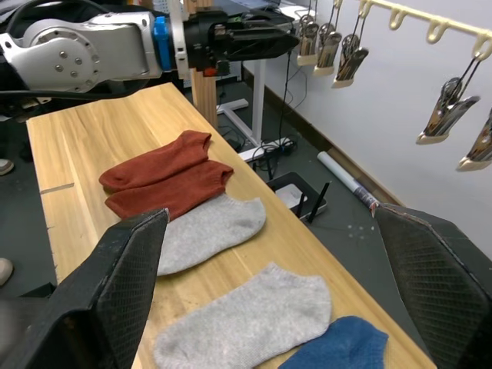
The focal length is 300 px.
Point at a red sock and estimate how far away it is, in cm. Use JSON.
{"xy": [149, 168], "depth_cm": 47.6}
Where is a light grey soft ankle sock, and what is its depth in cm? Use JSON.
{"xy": [224, 222], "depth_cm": 40.1}
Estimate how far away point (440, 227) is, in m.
0.075
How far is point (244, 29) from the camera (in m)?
0.295
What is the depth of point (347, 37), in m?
0.278
